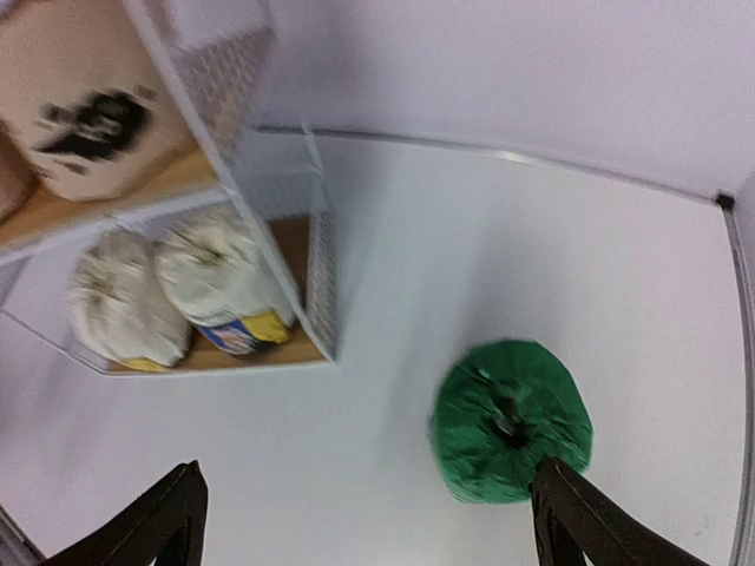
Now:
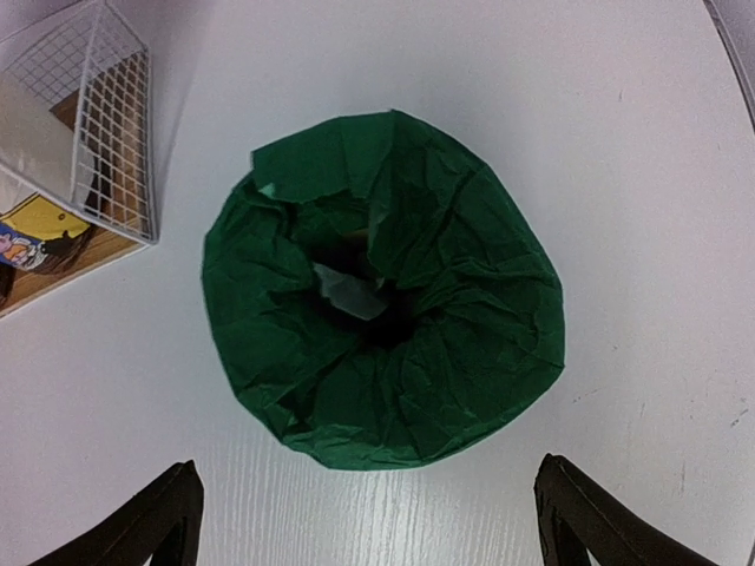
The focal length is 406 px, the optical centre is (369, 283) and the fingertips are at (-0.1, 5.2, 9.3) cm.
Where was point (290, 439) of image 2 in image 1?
[469, 482]
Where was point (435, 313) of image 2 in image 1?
[539, 435]
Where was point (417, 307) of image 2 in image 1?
[531, 432]
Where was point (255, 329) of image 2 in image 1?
[468, 432]
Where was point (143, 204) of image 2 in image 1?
[332, 335]
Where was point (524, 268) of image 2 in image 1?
[579, 421]
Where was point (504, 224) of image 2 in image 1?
[573, 401]
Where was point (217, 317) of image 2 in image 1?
[443, 423]
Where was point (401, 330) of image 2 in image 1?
[523, 441]
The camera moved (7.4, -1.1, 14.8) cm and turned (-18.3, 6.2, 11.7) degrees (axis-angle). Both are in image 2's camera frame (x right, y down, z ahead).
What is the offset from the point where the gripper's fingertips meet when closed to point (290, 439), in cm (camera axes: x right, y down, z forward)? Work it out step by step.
Same point in image 1: (469, 482)
Lens distortion: too large to triangulate
Depth by eye ≈ 10.5 cm
Right of the camera ≈ -2.2 cm
Down from the camera ≈ 4.3 cm
From the fingertips = (right, down, depth) - fingertips = (-2.2, 4.3, 10.5) - (-0.1, 5.2, 9.3) = (-2.1, -0.9, 1.2) cm
Is that point where the fingertips would close? maybe
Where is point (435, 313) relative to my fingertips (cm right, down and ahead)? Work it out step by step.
Same point in image 1: (539, 435)
Lens distortion: too large to triangulate
Depth by eye ≈ 11.1 cm
Right of the camera = (x - centre x) × depth / focal length = (435 - 369) × 11.1 / 406 = 1.8 cm
Down from the camera = (y - centre y) × depth / focal length = (313 - 283) × 11.1 / 406 = 0.8 cm
From the fingertips = (right, down, depth) - fingertips = (1.8, 0.8, 11.1) - (-0.1, 5.2, 9.3) = (1.9, -4.4, 1.8) cm
Is that point where the fingertips would close? no
